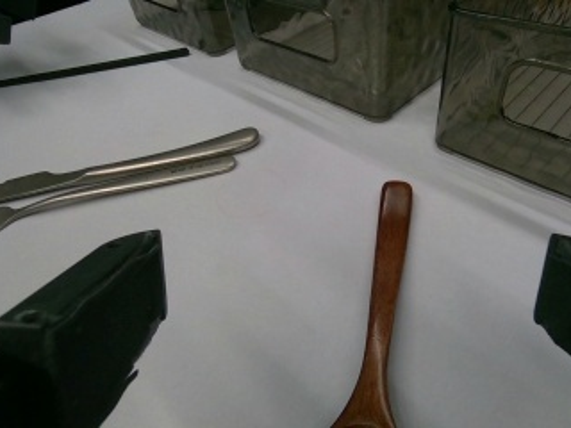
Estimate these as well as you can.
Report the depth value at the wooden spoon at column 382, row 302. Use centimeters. 15.1 cm
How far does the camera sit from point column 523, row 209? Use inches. 7.0 in
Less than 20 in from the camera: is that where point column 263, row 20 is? yes
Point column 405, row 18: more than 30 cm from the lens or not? no
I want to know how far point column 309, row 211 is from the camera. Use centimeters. 20.0 cm
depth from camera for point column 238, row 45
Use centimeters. 30.9 cm
